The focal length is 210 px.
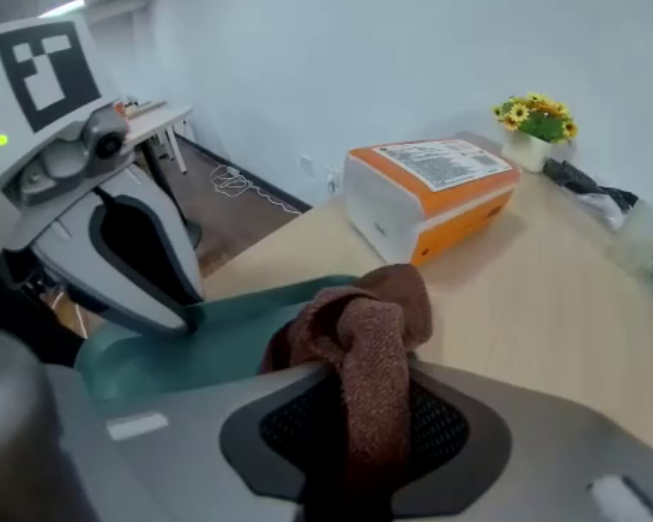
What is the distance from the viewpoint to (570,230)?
0.187 meters

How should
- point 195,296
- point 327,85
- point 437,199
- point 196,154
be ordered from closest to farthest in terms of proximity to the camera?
point 437,199, point 195,296, point 327,85, point 196,154

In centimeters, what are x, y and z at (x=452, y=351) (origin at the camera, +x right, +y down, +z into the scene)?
(8.2, 6.3, 12.1)

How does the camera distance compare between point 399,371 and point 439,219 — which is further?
point 439,219

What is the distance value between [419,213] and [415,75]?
2.352 ft

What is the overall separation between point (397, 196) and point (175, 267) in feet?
0.507

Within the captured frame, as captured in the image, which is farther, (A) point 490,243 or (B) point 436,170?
(A) point 490,243

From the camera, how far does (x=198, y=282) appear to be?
14.8 centimetres

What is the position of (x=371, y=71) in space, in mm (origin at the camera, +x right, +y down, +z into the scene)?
(128, -680, 591)

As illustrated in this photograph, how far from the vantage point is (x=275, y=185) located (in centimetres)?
146.3

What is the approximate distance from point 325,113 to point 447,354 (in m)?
1.031

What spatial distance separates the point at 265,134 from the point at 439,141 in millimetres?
1347

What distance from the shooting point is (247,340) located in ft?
0.459

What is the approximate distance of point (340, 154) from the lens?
92.3 cm

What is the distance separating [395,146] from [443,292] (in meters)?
0.131

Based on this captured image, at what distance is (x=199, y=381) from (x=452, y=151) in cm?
26.6

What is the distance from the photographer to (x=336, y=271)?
0.174 m

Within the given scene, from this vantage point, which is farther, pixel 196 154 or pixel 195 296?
pixel 196 154

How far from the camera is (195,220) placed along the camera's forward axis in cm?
151.0

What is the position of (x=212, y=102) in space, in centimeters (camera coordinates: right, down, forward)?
(-101.0, -128.4, 147.3)

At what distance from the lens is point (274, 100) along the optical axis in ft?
3.321

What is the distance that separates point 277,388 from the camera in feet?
0.247

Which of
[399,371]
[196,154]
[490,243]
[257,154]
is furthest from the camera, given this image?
[196,154]
